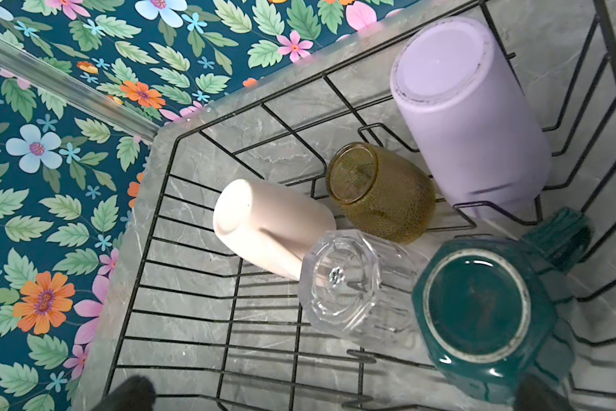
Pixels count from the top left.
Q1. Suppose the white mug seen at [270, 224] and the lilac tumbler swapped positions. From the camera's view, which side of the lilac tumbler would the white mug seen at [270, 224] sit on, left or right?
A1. right

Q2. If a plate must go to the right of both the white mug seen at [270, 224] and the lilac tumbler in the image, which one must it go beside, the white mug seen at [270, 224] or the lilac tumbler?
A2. the lilac tumbler

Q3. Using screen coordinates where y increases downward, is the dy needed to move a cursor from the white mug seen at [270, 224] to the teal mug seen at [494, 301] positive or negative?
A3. positive

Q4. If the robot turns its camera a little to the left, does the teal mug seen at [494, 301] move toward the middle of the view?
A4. no

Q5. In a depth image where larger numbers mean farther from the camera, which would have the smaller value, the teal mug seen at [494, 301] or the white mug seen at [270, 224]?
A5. the teal mug

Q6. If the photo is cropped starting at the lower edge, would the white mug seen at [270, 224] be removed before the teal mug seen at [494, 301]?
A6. no

